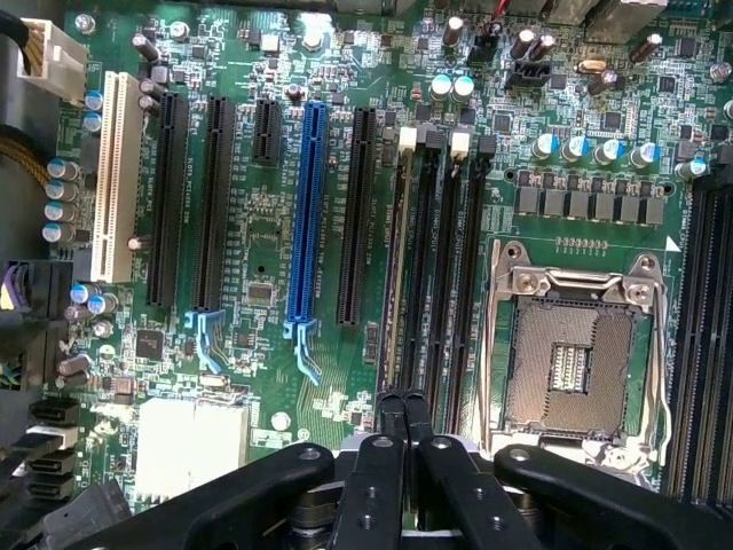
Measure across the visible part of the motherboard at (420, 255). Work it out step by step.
Physical size ~ 27.3 cm
Opposite edges: (54, 255), (683, 255)
Size in pixels = 683 - 54 = 629 px
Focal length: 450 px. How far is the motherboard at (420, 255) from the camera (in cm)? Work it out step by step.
Distance = focal length * physical size / size in pixels = 450 * 27.3 / 629 = 19.5 cm
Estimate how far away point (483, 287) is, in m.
0.191
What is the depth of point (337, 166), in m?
0.194
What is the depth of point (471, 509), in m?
0.080
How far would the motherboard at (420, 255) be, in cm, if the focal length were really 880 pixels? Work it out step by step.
Distance = focal length * physical size / size in pixels = 880 * 27.3 / 629 = 38.2 cm
